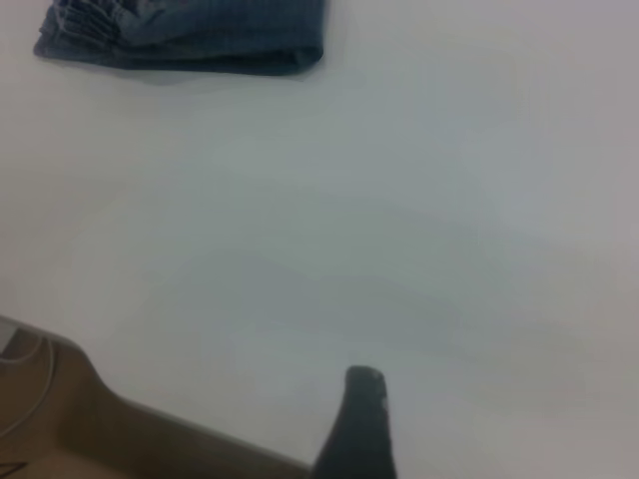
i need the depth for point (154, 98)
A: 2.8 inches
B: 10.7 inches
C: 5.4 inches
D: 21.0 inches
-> D
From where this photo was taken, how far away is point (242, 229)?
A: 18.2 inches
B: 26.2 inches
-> A
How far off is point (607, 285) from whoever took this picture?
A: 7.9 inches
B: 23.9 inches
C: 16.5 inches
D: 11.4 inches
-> C
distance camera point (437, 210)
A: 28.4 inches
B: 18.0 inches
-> B
